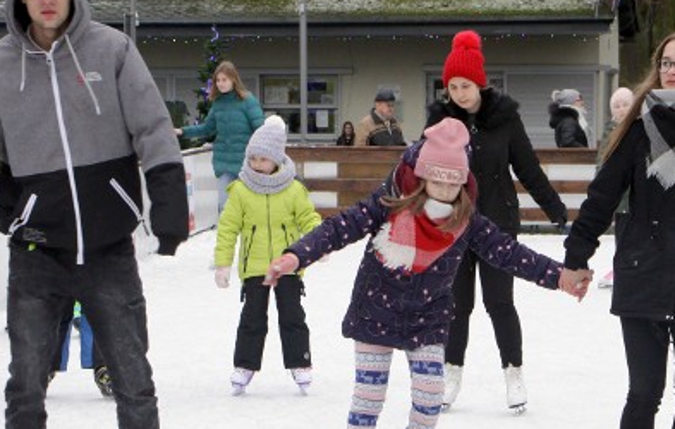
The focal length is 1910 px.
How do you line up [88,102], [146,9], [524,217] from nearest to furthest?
[88,102] → [524,217] → [146,9]

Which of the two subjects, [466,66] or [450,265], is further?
[466,66]

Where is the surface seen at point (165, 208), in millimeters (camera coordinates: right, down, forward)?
(-471, -16, 5246)

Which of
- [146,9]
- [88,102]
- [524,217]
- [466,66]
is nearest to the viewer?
[88,102]

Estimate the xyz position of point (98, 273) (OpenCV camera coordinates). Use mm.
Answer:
(-674, 167, 5403)

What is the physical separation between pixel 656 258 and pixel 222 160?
1033cm

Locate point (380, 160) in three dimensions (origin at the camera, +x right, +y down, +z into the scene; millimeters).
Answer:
(455, -573, 20225)

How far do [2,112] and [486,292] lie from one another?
10.8 ft

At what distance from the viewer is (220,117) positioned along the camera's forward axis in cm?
1567

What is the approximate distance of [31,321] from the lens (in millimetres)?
5397

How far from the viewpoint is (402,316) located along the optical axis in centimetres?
592

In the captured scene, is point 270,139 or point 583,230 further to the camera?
point 270,139

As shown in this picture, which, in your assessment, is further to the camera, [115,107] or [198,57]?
[198,57]

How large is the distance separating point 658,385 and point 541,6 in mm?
27254

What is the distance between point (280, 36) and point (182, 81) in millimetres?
2852

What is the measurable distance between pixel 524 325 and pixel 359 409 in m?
5.94

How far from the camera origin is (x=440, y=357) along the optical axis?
598 cm

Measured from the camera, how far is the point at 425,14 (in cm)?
3272

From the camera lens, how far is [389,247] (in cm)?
590

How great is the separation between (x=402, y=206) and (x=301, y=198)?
9.88 ft

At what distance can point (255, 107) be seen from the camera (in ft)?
51.3

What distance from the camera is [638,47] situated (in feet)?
131

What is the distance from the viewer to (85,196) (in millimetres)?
5310
